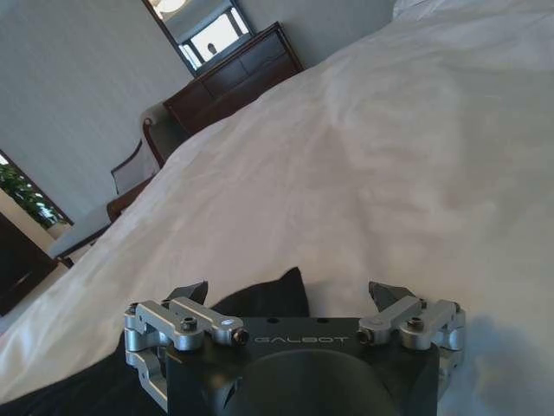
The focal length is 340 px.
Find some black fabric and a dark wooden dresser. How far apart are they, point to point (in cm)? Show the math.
Black fabric: pixel (106, 389), depth ≈ 25.6 cm
Dark wooden dresser: pixel (266, 60), depth ≈ 268.4 cm
Gap across the image ≈ 133.7 cm
Depth gap = 268.4 − 25.6 = 242.8 cm
Total distance = √(gap across the image² + depth gap²) = √(133.7² + 242.8²) = 277.2 cm
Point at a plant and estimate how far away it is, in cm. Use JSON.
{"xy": [14, 184], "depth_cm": 461.6}
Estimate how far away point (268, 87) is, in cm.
278.1
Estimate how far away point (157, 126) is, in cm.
287.6
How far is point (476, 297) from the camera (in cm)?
15.5
